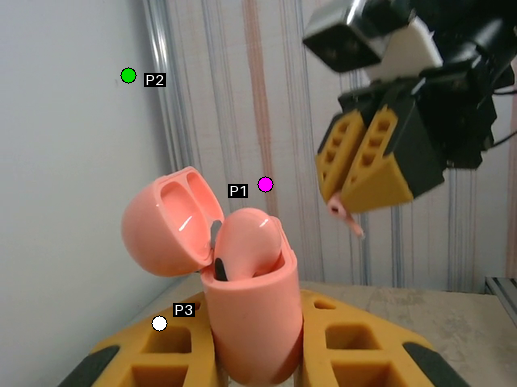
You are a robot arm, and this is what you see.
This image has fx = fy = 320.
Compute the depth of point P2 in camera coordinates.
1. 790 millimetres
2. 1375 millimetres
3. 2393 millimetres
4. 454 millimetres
1
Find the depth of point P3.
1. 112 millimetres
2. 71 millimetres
2
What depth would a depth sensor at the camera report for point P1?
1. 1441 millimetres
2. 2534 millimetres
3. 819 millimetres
3
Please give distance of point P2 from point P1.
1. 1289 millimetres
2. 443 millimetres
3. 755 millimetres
2
